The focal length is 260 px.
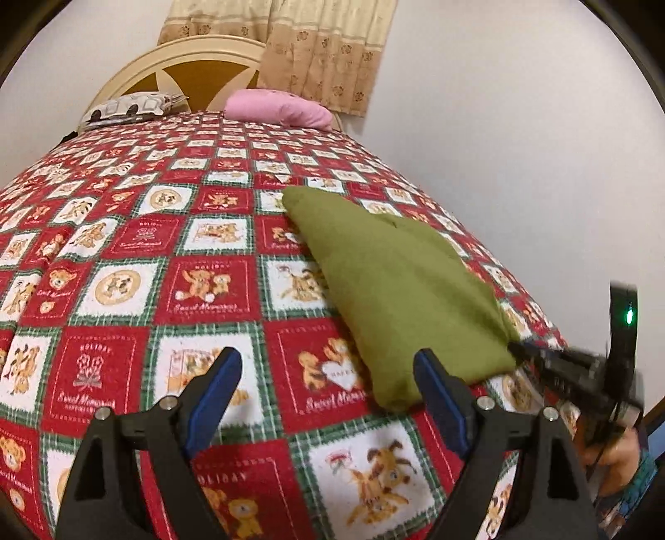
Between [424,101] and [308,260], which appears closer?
[308,260]

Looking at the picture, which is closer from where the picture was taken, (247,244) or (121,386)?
(121,386)

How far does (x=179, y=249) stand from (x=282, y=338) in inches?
6.31

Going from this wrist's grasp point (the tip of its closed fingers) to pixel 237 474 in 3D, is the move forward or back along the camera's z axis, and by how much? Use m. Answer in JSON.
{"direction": "back", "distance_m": 0.024}

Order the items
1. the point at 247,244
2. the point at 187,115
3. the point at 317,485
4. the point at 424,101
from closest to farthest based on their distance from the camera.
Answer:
the point at 317,485, the point at 247,244, the point at 187,115, the point at 424,101

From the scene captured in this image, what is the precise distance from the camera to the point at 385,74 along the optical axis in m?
1.376

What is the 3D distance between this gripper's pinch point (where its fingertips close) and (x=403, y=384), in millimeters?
60

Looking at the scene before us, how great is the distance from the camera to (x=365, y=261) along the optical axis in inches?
8.43

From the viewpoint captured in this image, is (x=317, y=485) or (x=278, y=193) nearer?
(x=317, y=485)

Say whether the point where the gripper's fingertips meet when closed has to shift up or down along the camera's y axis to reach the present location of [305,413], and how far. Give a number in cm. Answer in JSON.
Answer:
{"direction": "down", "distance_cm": 4.8}

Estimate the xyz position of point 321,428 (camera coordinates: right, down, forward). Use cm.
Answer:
(-0.2, 9.1, 14.3)

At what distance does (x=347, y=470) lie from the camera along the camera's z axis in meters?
0.123

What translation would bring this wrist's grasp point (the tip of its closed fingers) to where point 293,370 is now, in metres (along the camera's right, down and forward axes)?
(-0.022, 0.027, 0.042)

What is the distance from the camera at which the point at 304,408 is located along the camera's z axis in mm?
151

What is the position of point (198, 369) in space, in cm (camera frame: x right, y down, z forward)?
(-8.7, 5.9, 15.2)

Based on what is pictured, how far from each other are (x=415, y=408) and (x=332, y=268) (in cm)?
13.7

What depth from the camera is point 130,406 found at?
0.114m

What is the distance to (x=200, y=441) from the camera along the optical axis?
0.064 metres

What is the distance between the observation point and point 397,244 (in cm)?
24.4

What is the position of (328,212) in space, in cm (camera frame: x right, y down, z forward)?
(0.5, -8.1, 28.0)

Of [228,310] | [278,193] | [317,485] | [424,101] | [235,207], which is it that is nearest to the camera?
[317,485]

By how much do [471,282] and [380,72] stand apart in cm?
192.7

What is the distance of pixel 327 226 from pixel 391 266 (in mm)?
85

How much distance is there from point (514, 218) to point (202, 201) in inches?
58.03

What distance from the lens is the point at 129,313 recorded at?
170 millimetres

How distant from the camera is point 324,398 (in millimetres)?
160

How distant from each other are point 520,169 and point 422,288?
1.425 m
